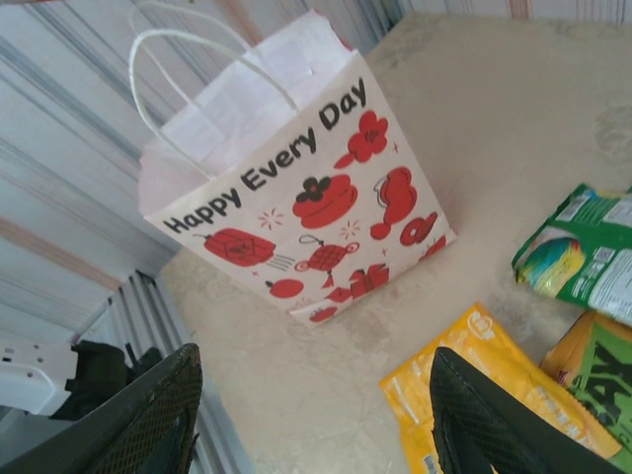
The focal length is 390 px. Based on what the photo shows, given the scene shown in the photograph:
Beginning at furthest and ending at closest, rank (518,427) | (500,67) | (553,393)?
(500,67) → (553,393) → (518,427)

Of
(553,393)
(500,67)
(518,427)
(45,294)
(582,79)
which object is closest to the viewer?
(518,427)

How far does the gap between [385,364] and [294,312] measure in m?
0.11

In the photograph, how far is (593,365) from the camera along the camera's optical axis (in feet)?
0.98

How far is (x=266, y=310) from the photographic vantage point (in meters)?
0.54

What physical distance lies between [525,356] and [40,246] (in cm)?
73.9

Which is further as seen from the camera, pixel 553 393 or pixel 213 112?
pixel 213 112

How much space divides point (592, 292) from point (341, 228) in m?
0.21

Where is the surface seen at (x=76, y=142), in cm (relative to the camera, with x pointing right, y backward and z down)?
(-38.4, -62.5, -14.9)

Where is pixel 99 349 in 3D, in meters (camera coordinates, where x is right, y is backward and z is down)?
(-0.265, -0.476, 0.141)

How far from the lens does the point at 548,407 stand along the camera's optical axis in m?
0.29

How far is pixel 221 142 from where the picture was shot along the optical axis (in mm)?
405

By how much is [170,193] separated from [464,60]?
50.5cm

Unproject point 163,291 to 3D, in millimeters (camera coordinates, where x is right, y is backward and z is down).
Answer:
(-270, -697, 103)

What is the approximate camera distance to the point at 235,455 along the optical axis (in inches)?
17.65

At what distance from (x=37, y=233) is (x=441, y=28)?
786 millimetres

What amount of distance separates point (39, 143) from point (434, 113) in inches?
23.94

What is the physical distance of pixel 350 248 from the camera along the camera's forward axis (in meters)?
0.37

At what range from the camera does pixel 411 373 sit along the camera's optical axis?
1.178ft

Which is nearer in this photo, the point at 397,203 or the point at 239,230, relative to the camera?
the point at 239,230

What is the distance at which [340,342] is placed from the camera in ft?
1.50

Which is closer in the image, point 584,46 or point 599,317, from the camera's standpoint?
point 599,317

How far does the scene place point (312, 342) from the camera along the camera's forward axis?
1.564 feet
